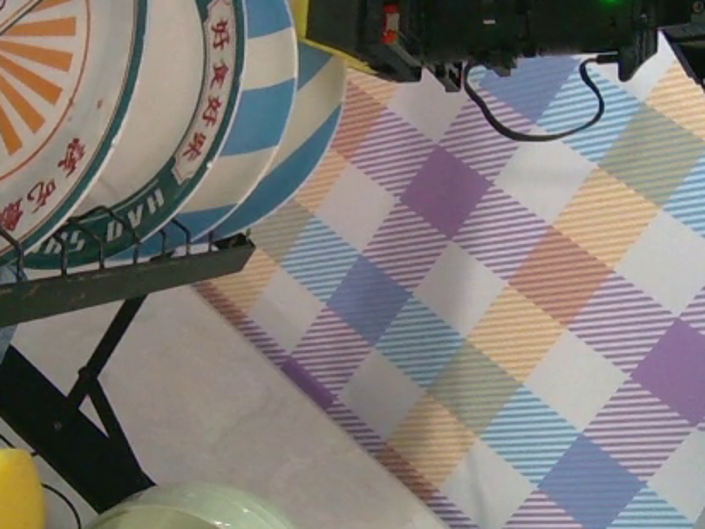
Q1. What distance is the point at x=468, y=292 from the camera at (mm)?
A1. 840

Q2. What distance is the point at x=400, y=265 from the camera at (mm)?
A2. 874

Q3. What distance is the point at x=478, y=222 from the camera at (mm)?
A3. 832

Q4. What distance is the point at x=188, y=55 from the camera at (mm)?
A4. 307

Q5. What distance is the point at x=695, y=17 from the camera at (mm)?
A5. 310

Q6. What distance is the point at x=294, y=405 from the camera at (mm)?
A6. 796

